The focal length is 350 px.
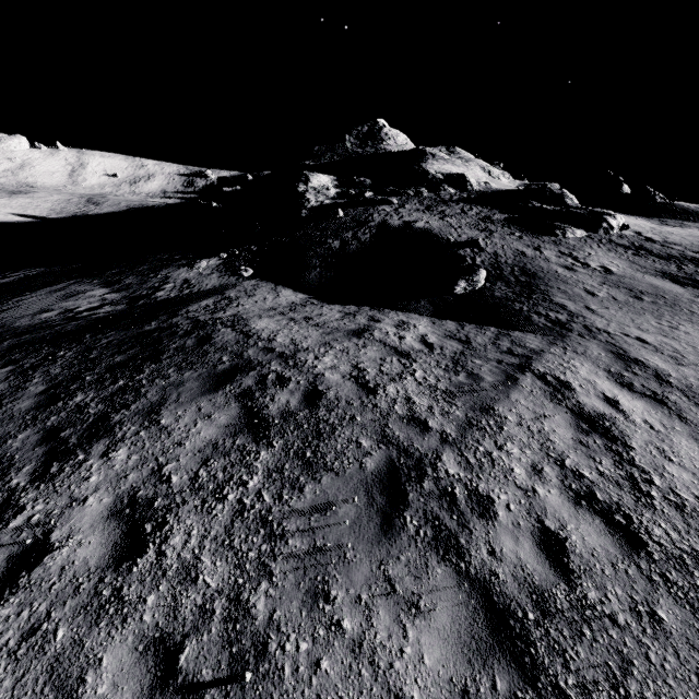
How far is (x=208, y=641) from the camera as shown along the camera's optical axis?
10.5 ft

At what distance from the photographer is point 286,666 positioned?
10.0 ft

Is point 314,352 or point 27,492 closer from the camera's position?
point 27,492

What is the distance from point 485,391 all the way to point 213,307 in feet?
31.4

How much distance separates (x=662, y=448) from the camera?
19.0 feet

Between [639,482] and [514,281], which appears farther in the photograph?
[514,281]

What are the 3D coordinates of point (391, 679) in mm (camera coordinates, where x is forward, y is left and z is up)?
(3016, -363, -2851)

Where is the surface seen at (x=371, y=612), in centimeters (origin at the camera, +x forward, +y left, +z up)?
(343, -22, -258)

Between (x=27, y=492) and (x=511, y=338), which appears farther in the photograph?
(x=511, y=338)

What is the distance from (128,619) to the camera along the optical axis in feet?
10.9

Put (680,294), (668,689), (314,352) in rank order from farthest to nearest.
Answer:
(680,294) > (314,352) > (668,689)

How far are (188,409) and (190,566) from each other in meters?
2.83

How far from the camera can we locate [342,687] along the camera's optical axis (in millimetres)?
2957

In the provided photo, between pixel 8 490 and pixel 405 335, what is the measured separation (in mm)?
8310

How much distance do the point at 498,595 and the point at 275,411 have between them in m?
4.05

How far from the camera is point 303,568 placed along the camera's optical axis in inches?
148

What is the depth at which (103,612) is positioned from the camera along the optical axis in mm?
3357

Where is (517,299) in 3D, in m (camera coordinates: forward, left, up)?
(12.45, -5.97, 1.77)

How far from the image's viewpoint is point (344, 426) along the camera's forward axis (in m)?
5.75

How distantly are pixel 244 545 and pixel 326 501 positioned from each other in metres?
1.07

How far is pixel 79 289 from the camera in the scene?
15891 millimetres

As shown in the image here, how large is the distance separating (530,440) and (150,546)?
5.44 m

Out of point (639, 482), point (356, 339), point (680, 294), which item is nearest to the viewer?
point (639, 482)
